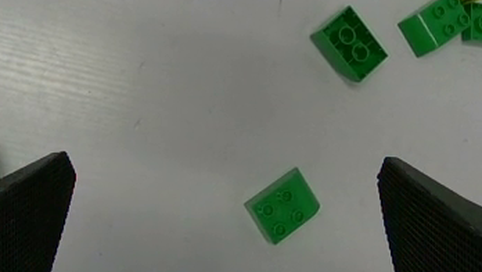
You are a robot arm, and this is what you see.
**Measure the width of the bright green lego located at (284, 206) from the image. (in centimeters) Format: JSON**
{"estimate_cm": 4.4}

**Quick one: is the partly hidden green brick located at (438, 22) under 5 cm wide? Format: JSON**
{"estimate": true}

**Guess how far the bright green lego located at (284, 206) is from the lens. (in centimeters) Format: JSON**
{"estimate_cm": 36.8}

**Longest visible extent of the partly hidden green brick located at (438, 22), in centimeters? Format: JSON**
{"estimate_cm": 5.1}

